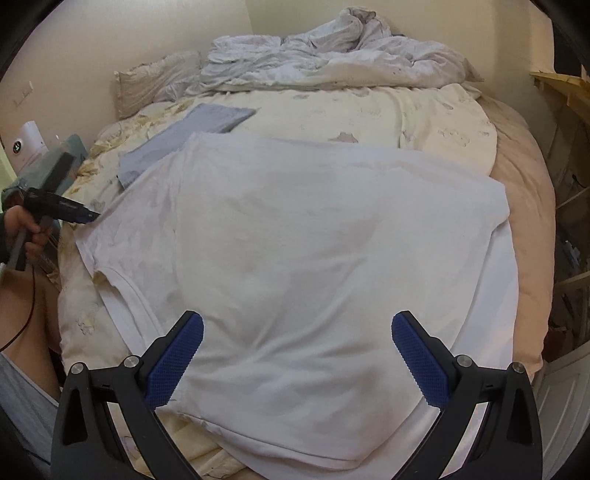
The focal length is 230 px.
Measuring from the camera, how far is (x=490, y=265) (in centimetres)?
15.9

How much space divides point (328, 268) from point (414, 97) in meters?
0.510

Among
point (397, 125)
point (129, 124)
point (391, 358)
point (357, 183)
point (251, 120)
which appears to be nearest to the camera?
point (391, 358)

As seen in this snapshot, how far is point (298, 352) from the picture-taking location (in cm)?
15.6

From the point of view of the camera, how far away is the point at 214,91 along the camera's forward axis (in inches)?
32.40

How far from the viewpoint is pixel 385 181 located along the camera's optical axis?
0.783ft

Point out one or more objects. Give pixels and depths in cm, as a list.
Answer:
- pillow [155, 81]: 94.4 cm
- crumpled white duvet [332, 63]: 49.2 cm
- white T-shirt [313, 251]: 20.7 cm

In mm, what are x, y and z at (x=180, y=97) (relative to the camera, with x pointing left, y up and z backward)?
(660, 843, -970)

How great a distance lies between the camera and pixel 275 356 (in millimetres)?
156

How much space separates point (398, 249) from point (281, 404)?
158mm

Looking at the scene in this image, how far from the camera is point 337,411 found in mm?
125

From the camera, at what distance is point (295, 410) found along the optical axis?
12.9cm

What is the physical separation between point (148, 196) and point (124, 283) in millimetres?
202

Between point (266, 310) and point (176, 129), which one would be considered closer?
point (266, 310)

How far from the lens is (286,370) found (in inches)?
5.86

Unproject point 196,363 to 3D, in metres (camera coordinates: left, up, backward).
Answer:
(0.080, -0.093, -0.153)

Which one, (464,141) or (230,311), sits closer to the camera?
(230,311)

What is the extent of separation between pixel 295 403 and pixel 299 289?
9.2 cm
